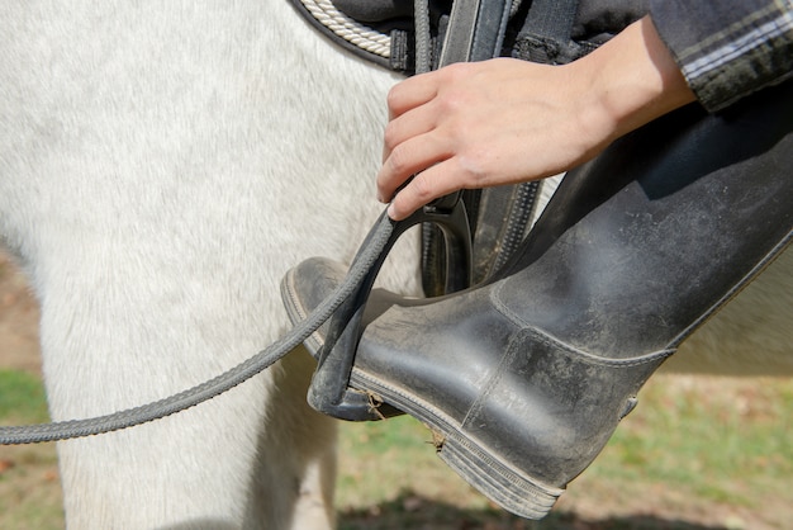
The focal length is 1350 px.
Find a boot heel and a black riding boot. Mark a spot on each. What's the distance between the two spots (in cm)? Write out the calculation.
Boot heel: at (498, 479), depth ≈ 96.8 cm
Black riding boot: at (584, 299), depth ≈ 94.1 cm
Gap across the image ≈ 14.2 cm
Depth gap = 96.8 − 94.1 = 2.7 cm
Total distance = √(gap across the image² + depth gap²) = √(14.2² + 2.7²) = 14.5 cm
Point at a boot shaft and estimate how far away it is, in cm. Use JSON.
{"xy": [659, 230], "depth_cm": 91.8}
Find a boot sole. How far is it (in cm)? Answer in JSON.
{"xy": [446, 436], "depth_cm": 97.9}
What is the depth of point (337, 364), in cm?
99.3
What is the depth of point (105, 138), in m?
1.018
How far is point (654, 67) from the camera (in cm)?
83.6
